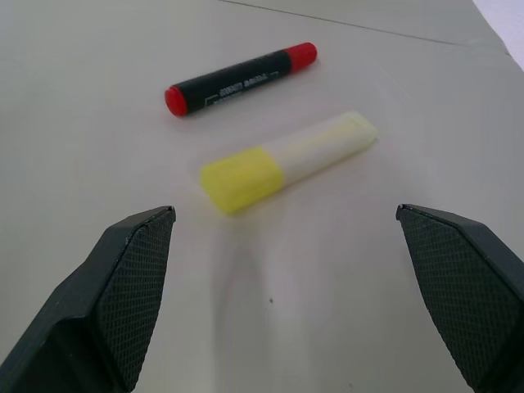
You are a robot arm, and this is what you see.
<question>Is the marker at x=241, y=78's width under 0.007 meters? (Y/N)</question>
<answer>N</answer>
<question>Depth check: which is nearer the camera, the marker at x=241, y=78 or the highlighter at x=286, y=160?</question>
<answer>The highlighter</answer>
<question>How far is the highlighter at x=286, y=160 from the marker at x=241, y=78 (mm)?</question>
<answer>72 millimeters</answer>
